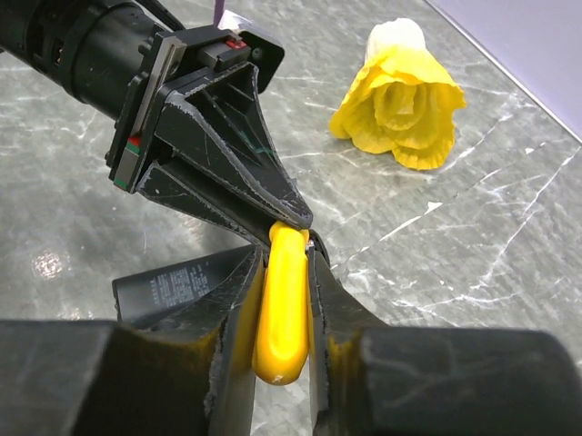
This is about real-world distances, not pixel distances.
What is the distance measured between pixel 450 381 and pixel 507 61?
2.258 feet

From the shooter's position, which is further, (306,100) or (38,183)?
(306,100)

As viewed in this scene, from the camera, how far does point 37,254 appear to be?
0.299 metres

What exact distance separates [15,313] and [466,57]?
2.143 ft

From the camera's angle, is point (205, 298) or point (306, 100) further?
point (306, 100)

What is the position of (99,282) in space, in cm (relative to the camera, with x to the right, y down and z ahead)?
(-16.6, 5.6, 29.8)

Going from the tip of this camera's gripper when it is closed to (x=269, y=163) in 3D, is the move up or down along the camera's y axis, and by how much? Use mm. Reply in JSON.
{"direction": "up", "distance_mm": 46}

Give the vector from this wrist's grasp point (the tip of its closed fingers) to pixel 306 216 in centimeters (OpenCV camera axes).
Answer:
(0.9, -1.8, 2.2)

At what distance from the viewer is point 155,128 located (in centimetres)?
15.4

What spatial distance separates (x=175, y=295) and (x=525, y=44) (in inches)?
24.34

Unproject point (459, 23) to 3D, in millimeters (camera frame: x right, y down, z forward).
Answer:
(279, -333, 610)

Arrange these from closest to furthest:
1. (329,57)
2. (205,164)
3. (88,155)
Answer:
(205,164), (88,155), (329,57)

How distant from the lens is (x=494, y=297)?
36.3 cm

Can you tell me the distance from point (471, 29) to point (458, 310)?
0.502 metres

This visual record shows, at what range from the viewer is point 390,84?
1.229ft

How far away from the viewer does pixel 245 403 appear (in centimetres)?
9.4

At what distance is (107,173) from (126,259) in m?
0.094

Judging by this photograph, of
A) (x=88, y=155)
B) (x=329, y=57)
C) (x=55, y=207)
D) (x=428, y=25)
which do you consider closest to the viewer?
(x=55, y=207)

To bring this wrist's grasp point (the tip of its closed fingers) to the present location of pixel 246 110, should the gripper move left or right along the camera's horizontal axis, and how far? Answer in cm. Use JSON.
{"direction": "left", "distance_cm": 2.3}

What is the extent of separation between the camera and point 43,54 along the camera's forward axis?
17.1cm

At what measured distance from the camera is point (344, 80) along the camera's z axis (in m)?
0.480

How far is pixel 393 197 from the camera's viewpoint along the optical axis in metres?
0.400

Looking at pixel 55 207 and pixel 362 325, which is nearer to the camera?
pixel 362 325

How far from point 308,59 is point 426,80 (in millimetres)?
206

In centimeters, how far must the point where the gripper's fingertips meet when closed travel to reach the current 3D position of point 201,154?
5.8

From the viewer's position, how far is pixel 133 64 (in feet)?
0.554

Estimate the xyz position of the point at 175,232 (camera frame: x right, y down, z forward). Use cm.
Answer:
(-11.3, 1.5, 33.2)
